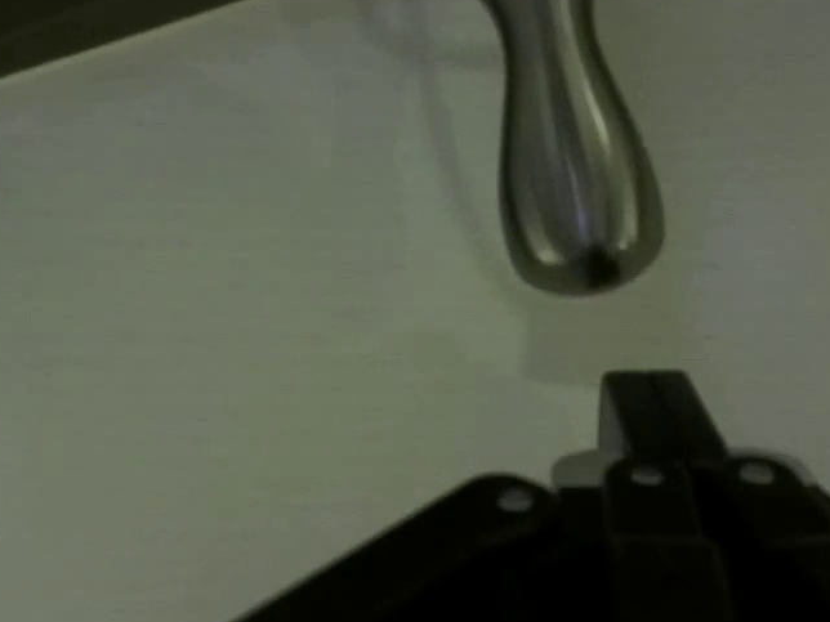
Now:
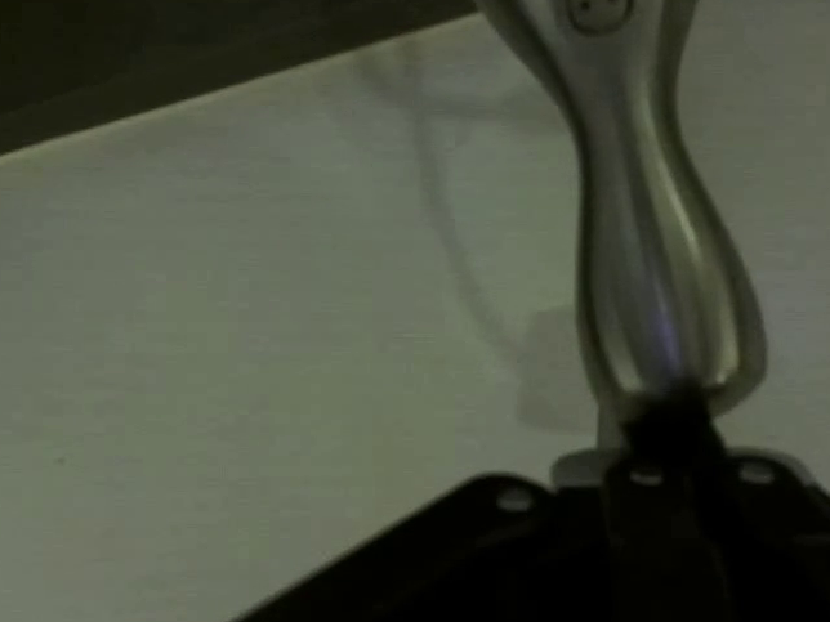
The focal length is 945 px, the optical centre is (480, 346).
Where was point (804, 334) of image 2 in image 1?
[745, 247]
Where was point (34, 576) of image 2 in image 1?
[21, 492]
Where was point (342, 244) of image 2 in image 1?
[308, 168]
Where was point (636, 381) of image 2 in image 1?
[550, 254]
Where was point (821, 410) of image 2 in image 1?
[761, 319]
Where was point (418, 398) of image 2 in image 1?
[383, 315]
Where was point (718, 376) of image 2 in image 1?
[620, 243]
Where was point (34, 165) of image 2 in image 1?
[10, 96]
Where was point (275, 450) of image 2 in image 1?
[248, 367]
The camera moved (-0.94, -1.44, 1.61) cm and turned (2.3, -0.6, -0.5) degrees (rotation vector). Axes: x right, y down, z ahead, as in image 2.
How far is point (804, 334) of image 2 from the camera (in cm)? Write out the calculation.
Match in image 1: (745, 247)
Lens distortion: small
With the camera's turn undone = (745, 247) rotated by (-2.3, 0.6, 0.5) degrees = (755, 287)
Disparity in x = 755 - 804 = -49 px
Pixels from centre = 755 - 480 = 275 px
Depth = (focal length * move right - pixels from centre * move ahead) / disparity = (945 * (-0.94) - 275 * 1.61) / (-49) = (-888.3 - 442.75) / (-49) = -1331.05 / (-49) = 27.2 cm
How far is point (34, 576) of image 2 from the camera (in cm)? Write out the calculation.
Match in image 1: (21, 492)
Lens distortion: small
With the camera's turn undone = (21, 492) rotated by (-2.3, 0.6, 0.5) degrees = (29, 526)
Disparity in y = 526 - 576 = -50 px
Pixels from centre = 526 - 346 = 180 px
Depth = (focal length * move down - pixels from centre * move ahead) / disparity = (945 * (-1.44) - 180 * 1.61) / (-50) = (-1360.8 - 289.8) / (-50) = -1650.6 / (-50) = 33.0 cm
